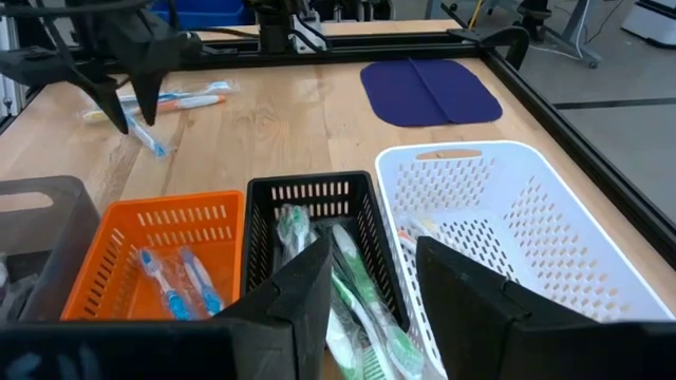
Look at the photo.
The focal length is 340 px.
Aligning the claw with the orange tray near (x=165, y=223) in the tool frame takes 6.5 inches to the left and 3.0 inches down.
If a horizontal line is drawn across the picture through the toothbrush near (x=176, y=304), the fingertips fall above it.
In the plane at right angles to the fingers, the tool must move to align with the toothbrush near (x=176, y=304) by 5.1 inches to the left and 4.3 inches down.
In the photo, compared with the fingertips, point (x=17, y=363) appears lower.
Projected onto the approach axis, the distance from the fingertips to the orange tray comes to 6.8 inches.
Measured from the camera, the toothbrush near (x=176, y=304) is 9.7 inches away.
